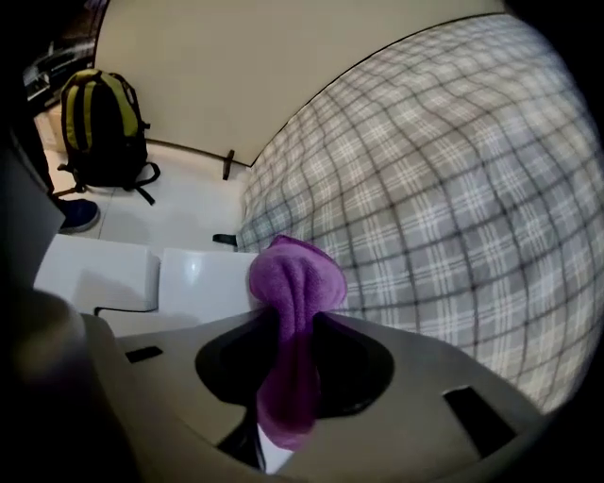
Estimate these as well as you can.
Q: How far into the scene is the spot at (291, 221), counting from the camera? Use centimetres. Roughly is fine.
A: 40 centimetres.
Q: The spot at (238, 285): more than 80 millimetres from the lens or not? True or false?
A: True.
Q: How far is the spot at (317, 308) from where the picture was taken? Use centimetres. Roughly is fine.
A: 10 centimetres.
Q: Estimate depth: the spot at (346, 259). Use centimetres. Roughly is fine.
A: 25 centimetres.
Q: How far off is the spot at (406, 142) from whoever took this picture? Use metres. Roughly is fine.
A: 0.19 metres.
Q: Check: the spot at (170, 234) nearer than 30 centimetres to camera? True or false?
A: False.
